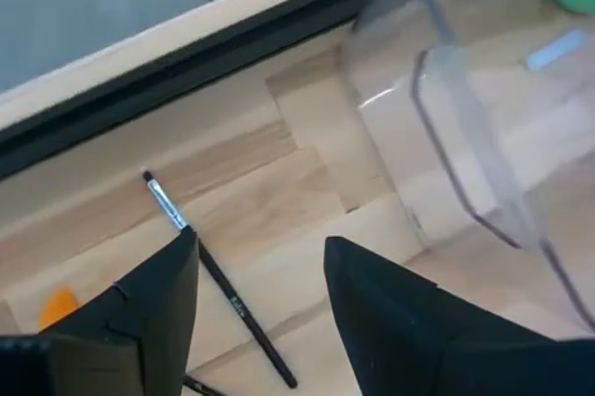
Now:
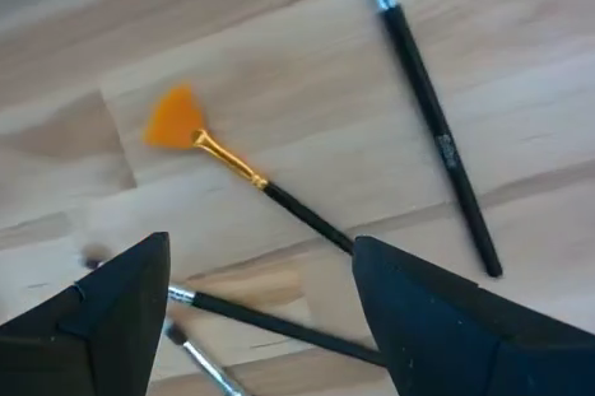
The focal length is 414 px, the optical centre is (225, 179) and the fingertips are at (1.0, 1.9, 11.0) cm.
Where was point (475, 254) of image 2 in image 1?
[278, 375]
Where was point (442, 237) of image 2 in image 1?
[254, 365]
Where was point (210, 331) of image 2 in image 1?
out of view
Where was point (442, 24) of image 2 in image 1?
[217, 232]
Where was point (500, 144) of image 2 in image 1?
[270, 296]
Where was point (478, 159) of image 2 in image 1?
[259, 308]
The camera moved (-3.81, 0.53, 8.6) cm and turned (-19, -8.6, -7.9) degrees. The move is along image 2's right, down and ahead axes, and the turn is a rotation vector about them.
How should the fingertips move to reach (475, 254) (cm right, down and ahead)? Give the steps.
In image 1: (278, 375)
Lens distortion: small
Without the rotation = (278, 375) rotated by (19, 8.6, 7.9) degrees = (318, 237)
Shift in x = 318 − 475 = -157 px
Pixels from centre = 318 − 225 = 93 px
Depth = (focal length × move right − pixels from centre × move ahead) / shift = (414 × (-3.81) − 93 × 8.6) / (-157) = (-1577.34 − 799.8) / (-157) = -2377.14 / (-157) = 15.1 cm
Right of the camera = (x − centre x) × depth / focal length = (475 − 225) × 15.1 / 414 = 9.1 cm
Down from the camera = (y − centre y) × depth / focal length = (254 − 179) × 15.1 / 414 = 2.7 cm
From the fingertips = (right, down, depth) − fingertips = (9.1, 2.7, 15.1) − (1.0, 1.9, 11.0) = (8.1, 0.8, 4.1) cm
Between the fingers? no
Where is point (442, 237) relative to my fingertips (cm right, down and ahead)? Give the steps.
In image 1: (254, 365)
Lens distortion: small
Without the rotation = (254, 365) rotated by (19, 8.6, 7.9) degrees = (297, 225)
Shift in x = 297 − 442 = -145 px
Pixels from centre = 297 − 225 = 72 px
Depth = (focal length × move right − pixels from centre × move ahead) / shift = (414 × (-3.81) − 72 × 8.6) / (-145) = (-1577.34 − 619.2) / (-145) = -2196.54 / (-145) = 15.1 cm
Right of the camera = (x − centre x) × depth / focal length = (442 − 225) × 15.1 / 414 = 7.9 cm
Down from the camera = (y − centre y) × depth / focal length = (237 − 179) × 15.1 / 414 = 2.1 cm
From the fingertips = (right, down, depth) − fingertips = (7.9, 2.1, 15.1) − (1.0, 1.9, 11.0) = (6.9, 0.2, 4.1) cm
Between the fingers? no
